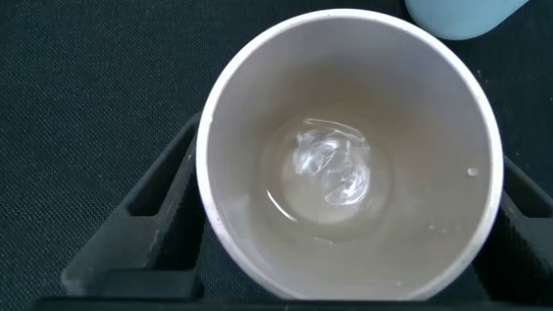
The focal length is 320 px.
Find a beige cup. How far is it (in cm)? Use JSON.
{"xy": [431, 106], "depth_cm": 9.7}
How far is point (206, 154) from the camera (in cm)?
7.9
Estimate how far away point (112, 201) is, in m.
0.169
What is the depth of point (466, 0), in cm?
16.3
